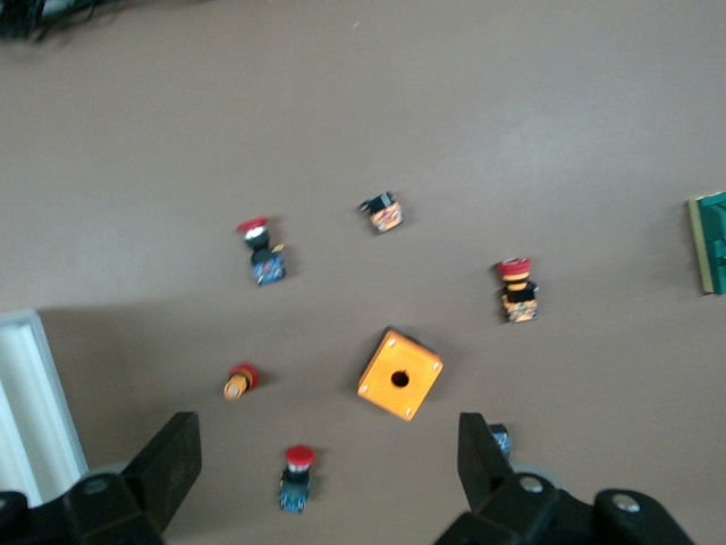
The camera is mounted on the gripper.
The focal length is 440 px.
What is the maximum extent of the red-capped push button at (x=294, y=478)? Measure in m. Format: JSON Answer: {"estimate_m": 0.084}
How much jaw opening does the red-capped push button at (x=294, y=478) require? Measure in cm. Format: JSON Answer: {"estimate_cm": 3.7}
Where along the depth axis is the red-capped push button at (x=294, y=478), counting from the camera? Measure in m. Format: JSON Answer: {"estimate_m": 0.570}
